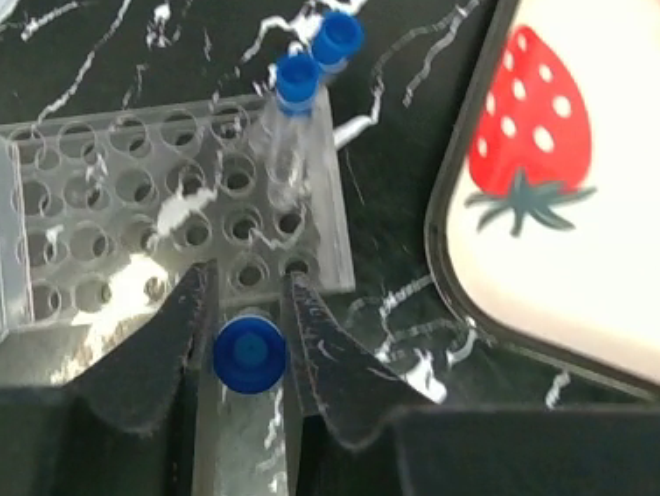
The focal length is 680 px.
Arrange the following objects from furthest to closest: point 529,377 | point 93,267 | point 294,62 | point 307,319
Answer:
point 529,377
point 93,267
point 294,62
point 307,319

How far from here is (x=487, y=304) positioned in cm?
28.2

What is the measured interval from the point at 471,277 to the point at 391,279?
3.2 cm

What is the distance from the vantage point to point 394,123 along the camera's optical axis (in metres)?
0.288

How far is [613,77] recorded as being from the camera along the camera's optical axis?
0.295m

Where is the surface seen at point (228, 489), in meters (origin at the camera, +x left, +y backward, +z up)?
(0.041, -0.276, -0.096)

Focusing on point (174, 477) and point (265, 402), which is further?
point (265, 402)

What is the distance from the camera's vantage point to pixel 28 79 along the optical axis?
0.272 m

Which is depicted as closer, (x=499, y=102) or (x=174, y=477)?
(x=174, y=477)

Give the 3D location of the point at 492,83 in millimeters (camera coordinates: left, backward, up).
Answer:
(-65, -278, 67)

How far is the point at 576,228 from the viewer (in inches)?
11.46

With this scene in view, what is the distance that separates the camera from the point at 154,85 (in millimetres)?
278

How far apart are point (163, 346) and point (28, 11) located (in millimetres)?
233

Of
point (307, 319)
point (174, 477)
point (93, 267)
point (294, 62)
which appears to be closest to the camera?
point (174, 477)

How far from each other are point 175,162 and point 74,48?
66 millimetres

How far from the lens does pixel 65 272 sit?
0.268m

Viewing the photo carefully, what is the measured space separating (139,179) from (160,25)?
0.067 m

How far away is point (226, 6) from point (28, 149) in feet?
0.335

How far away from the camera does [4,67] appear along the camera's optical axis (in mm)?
271

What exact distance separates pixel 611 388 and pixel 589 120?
11.1cm

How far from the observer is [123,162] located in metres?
0.273

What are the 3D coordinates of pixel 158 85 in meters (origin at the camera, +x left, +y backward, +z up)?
(0.072, -0.278, 0.068)

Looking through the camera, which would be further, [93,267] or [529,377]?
[529,377]
